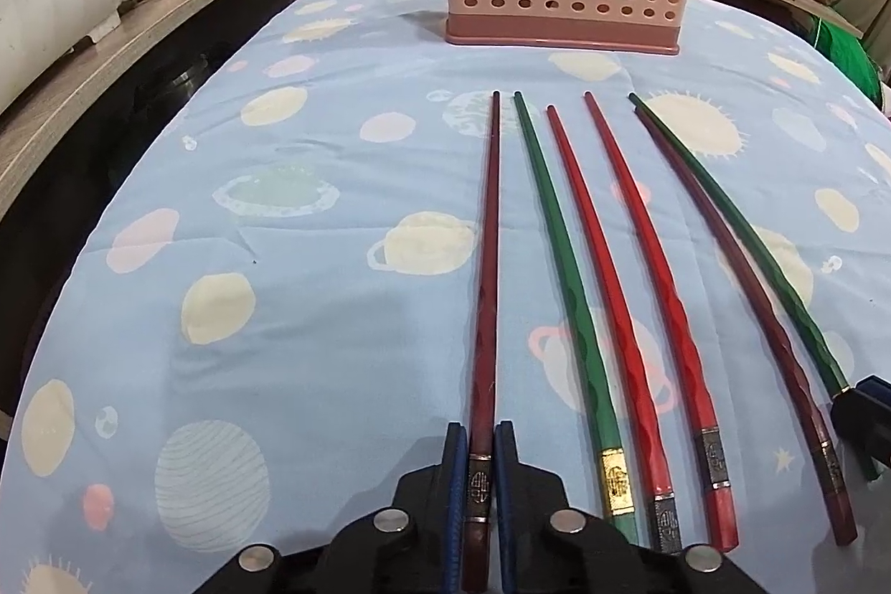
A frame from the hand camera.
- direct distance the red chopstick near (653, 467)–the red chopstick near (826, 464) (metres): 0.073
